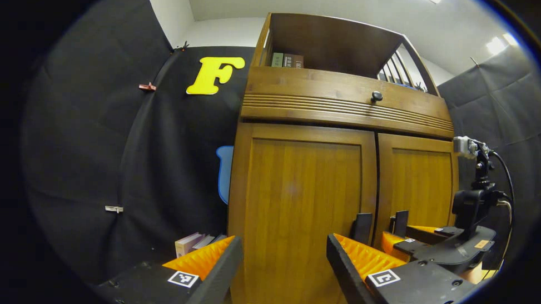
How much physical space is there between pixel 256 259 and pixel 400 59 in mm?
969

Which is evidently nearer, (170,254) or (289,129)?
(289,129)

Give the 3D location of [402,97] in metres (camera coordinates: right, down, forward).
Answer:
(0.331, -0.159, 0.339)

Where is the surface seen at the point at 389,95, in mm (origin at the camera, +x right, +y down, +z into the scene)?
(287, -159, 342)

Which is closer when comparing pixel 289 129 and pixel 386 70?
pixel 289 129

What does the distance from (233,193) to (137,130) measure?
0.77m

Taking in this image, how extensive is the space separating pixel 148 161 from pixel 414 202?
1.03 metres

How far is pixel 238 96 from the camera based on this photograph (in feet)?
2.83

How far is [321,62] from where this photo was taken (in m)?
0.77

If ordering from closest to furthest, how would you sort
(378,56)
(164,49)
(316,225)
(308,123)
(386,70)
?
1. (316,225)
2. (308,123)
3. (378,56)
4. (386,70)
5. (164,49)

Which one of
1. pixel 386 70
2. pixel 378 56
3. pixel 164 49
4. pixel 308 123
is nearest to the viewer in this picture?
pixel 308 123

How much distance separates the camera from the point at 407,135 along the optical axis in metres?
0.32

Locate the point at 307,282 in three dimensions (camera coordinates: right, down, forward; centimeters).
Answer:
(6.9, 30.6, 26.8)

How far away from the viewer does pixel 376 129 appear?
0.33 meters

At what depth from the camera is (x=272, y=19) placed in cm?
53.8

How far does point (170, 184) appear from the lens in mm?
736

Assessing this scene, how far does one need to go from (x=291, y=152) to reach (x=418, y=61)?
65.8cm

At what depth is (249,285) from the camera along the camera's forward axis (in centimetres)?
26.9

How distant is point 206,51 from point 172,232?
3.951ft

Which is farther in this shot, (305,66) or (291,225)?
(305,66)

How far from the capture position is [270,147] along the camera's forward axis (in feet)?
1.10

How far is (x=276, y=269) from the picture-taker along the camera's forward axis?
0.28 meters

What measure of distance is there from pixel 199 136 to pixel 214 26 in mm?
1261
